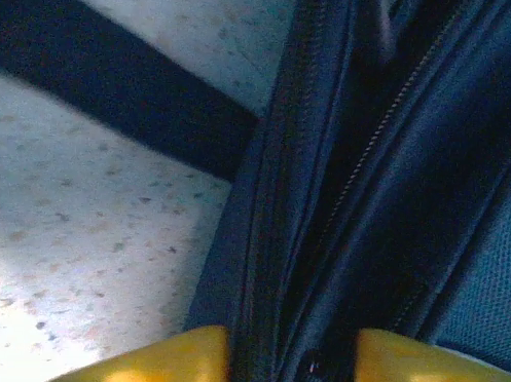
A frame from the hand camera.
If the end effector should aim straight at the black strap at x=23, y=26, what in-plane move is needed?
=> 2.4 in to the left; 2.7 in up
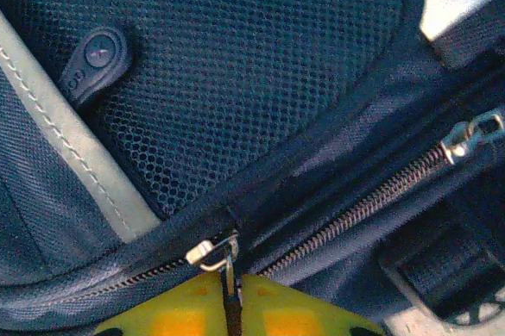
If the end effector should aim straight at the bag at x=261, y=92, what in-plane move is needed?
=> 0.3 in to the right; 1.9 in up
